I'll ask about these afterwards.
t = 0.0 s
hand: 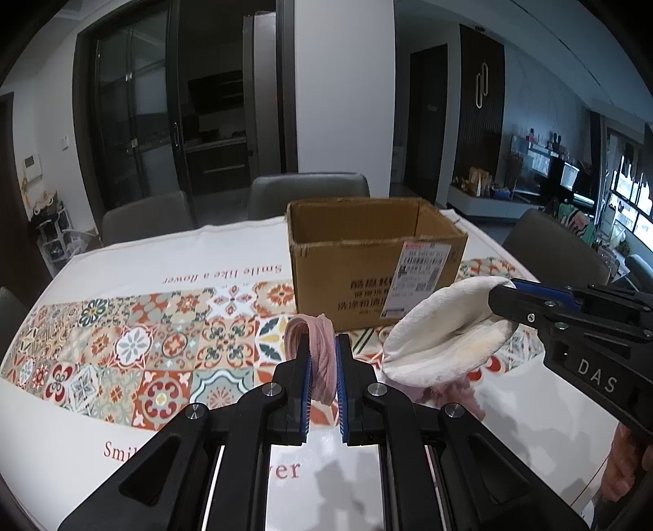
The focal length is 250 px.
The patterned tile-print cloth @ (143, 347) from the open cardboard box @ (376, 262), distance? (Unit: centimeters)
38.6 cm
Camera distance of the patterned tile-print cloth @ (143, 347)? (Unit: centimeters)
32.6 cm
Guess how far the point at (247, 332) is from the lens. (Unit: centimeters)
36.6 cm
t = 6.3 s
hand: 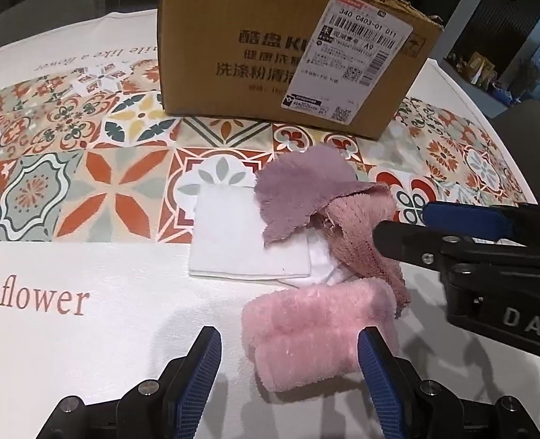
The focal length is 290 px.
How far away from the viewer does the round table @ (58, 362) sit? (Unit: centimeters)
13.3 cm
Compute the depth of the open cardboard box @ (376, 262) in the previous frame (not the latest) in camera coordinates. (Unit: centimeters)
29.2 cm
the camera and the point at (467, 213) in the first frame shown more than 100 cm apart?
yes
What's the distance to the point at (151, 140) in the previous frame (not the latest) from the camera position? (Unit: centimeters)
116.1 cm
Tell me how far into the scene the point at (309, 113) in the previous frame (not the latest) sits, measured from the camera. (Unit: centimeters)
118.6 cm
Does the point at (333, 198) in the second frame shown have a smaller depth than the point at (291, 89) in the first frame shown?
yes
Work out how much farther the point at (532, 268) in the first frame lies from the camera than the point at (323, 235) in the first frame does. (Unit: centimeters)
8.8 cm
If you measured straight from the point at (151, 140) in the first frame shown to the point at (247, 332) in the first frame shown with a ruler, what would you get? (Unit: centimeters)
160.4 cm
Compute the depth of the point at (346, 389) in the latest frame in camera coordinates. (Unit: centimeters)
15.6 cm
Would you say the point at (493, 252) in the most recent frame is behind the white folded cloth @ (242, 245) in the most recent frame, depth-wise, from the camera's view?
no
